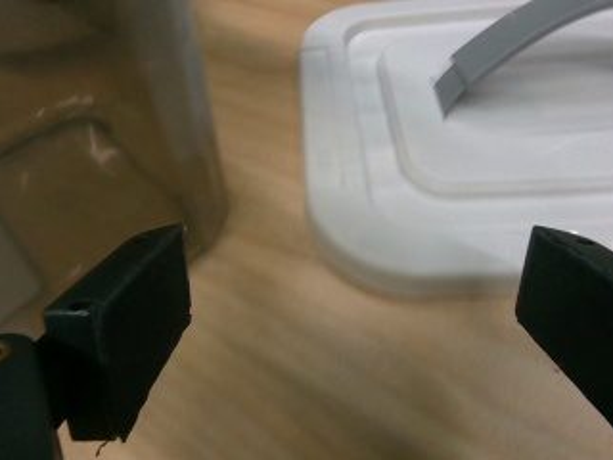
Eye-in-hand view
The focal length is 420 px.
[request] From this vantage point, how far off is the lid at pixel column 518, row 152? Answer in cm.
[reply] 16.6 cm
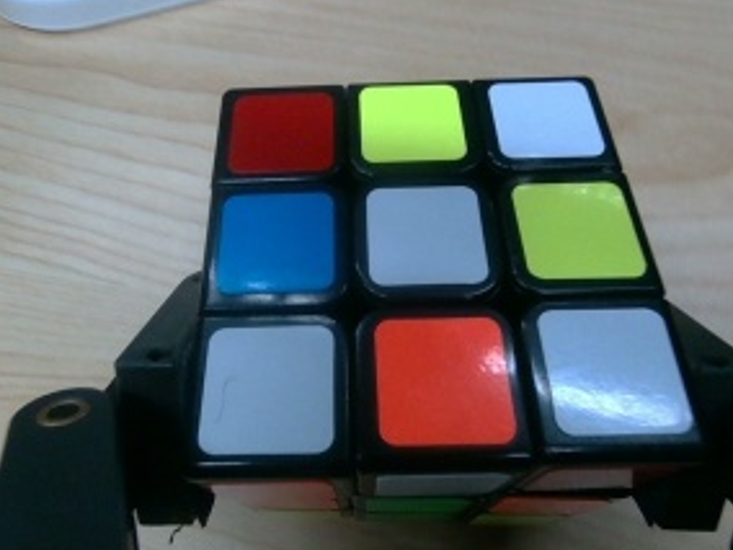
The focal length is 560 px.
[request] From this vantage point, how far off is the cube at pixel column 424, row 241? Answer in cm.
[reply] 7.7 cm
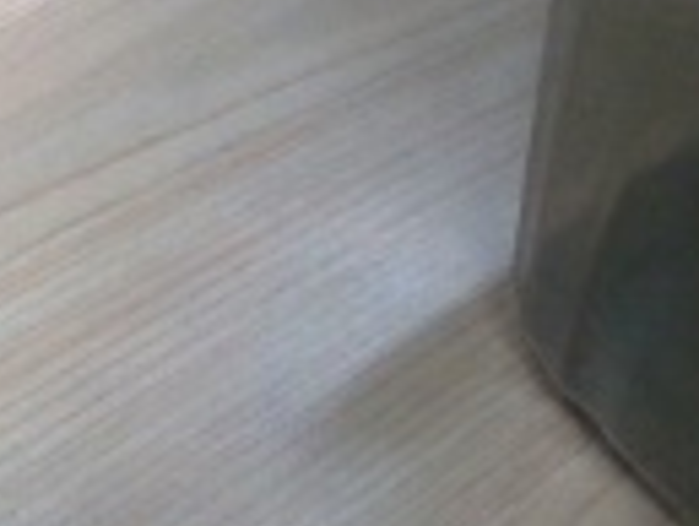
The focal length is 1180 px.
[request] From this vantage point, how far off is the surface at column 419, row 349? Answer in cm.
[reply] 17.1 cm
